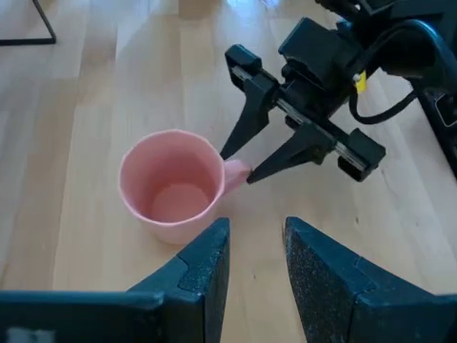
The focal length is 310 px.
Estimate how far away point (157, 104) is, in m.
0.407
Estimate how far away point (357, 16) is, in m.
0.260
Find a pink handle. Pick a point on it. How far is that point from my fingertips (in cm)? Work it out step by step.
Where the fingertips would meet: at (256, 228), depth ≈ 11.0 cm
Pink handle: at (238, 170), depth ≈ 30.1 cm
Forward = object depth - fingertip depth = 30.1 - 11.0 = 19.1 cm
Right of the fingertips ≈ 0.0 cm
Down from the fingertips ≈ -2.4 cm
Distance = sqrt(forward^2 + right^2 + down^2) = sqrt(19.1^2 + 0.0^2 + (-2.4)^2) = 19.3 cm
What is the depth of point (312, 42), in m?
0.236
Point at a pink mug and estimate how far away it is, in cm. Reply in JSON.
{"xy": [177, 177], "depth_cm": 34.2}
